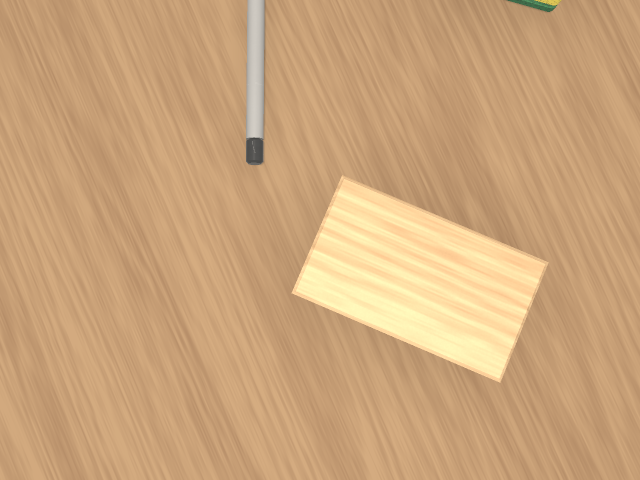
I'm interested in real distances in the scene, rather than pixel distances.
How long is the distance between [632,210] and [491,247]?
0.274ft

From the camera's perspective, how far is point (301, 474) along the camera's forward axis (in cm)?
29.2

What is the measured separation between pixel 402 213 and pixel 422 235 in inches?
0.48

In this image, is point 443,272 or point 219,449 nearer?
point 443,272

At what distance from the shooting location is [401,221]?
0.875 ft

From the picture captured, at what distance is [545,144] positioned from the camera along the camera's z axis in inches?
11.94

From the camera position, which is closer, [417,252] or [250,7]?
[417,252]

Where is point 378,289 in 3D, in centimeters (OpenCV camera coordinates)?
(2.4, 2.0, 26.5)

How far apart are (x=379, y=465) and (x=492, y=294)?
0.094 m

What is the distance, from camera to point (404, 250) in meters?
0.266

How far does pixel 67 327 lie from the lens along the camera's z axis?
0.972 ft

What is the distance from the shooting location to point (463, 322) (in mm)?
264

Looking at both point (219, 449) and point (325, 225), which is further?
point (219, 449)

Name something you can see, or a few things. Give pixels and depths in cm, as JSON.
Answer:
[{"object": "block", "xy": [420, 278], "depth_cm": 26.5}]

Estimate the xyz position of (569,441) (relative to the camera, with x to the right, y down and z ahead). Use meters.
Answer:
(0.112, 0.090, 0.293)

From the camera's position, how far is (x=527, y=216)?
0.987 feet

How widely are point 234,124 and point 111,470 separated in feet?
0.543

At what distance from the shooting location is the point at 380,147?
0.303 meters
